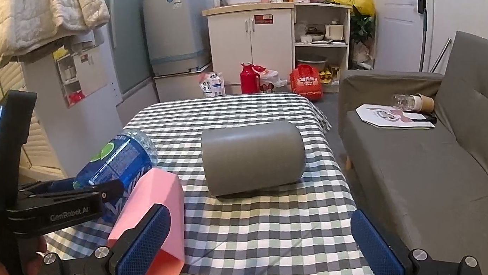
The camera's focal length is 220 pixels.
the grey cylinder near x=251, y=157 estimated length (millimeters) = 97
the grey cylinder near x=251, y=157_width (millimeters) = 65
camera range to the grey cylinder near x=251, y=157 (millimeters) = 203
